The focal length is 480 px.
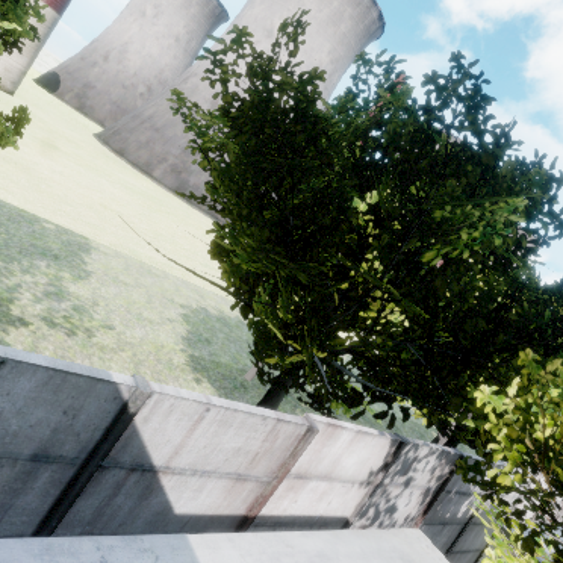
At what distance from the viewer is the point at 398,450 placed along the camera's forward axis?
9117 mm

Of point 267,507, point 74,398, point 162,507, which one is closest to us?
point 74,398

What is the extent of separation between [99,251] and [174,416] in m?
18.4

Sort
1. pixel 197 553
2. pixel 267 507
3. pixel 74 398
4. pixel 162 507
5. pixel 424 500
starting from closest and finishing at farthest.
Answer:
pixel 197 553 < pixel 74 398 < pixel 162 507 < pixel 267 507 < pixel 424 500

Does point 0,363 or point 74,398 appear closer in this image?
point 0,363

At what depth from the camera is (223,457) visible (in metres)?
6.22

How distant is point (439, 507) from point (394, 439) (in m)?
4.03

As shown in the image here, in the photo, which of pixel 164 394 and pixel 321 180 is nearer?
pixel 164 394

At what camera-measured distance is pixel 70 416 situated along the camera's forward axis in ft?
15.3

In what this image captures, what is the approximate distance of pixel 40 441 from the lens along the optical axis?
4.62 meters

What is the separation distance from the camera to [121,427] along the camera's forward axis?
16.4 ft

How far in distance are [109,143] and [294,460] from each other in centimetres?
7420

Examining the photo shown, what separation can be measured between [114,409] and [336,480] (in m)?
4.78

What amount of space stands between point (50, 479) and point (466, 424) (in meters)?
13.6

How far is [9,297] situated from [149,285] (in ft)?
29.5

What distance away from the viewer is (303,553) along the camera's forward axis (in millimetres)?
4664

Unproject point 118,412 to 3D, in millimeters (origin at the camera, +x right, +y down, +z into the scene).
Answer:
(-1594, 1248, 4946)

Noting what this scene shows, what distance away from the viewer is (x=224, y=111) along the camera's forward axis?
29.7 ft

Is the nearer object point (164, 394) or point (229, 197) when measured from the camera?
point (164, 394)

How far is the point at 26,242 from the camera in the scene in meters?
17.6

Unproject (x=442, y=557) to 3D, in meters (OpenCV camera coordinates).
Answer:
(2.00, 3.36, 6.42)

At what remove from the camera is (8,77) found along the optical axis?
55.6m

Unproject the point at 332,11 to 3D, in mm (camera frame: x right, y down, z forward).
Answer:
(8175, -43585, 73208)
